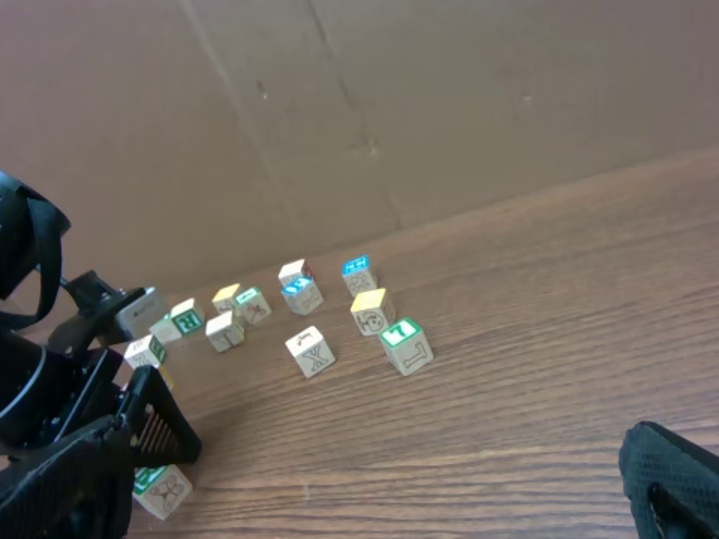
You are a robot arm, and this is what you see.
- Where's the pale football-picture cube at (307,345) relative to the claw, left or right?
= left
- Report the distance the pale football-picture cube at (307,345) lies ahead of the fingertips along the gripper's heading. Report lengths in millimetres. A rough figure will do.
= 293
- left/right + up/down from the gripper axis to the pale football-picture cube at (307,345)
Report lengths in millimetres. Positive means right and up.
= (-76, -171)
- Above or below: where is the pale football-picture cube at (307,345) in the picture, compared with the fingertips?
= above
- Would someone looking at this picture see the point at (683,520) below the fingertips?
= yes
